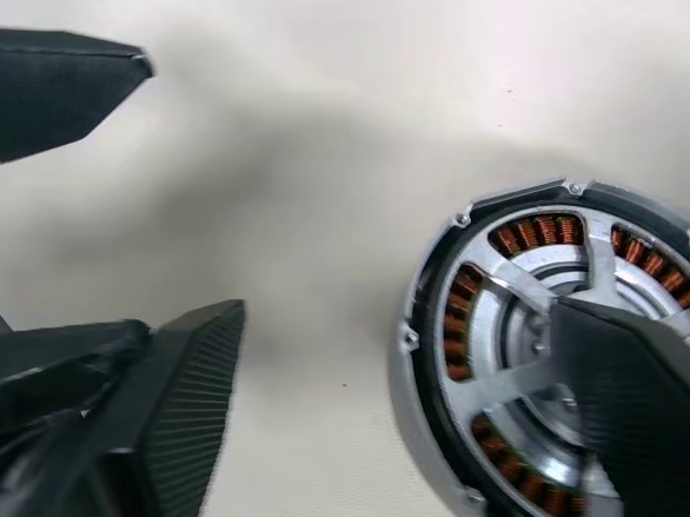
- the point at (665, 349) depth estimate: 3 in
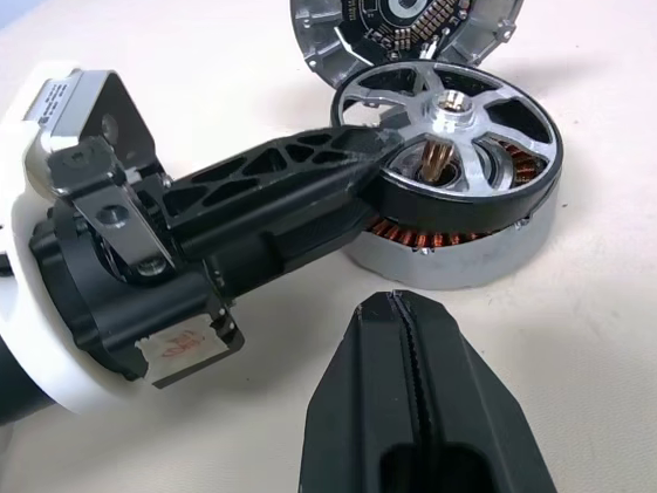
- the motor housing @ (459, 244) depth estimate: 6 in
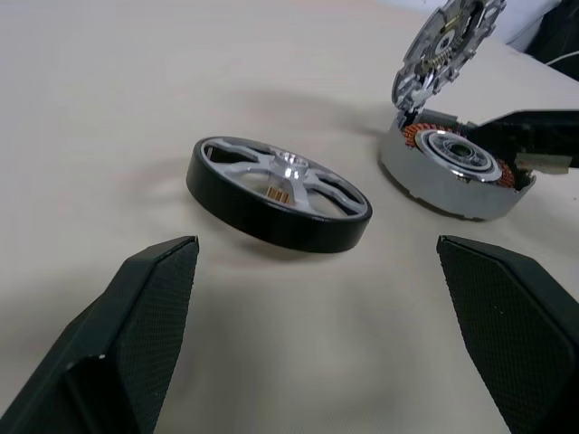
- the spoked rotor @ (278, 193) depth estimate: 6 in
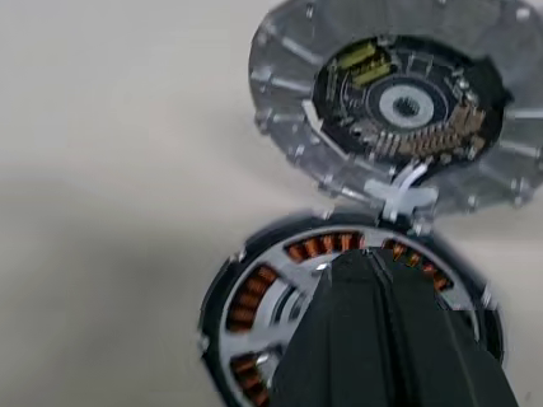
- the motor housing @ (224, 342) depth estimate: 6 in
